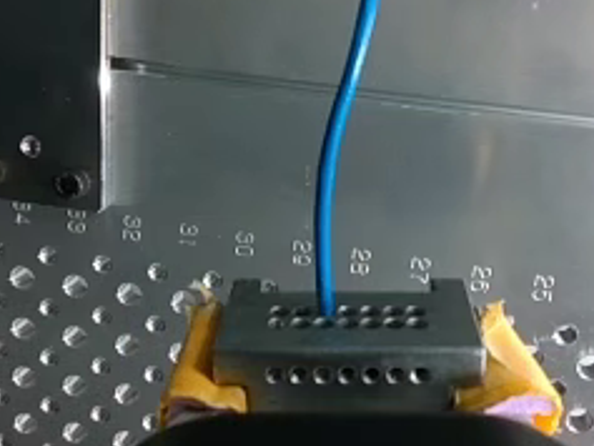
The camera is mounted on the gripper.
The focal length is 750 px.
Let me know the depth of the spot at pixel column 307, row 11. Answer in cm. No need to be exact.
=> The spot at pixel column 307, row 11 sits about 23 cm away.
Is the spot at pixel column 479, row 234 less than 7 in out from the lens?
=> no
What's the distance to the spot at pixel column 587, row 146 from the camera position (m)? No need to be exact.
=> About 0.23 m.
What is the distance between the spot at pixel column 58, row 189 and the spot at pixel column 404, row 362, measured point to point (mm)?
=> approx 178 mm
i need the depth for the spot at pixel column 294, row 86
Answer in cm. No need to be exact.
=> The spot at pixel column 294, row 86 sits about 24 cm away.
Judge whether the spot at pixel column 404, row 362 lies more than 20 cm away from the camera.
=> no
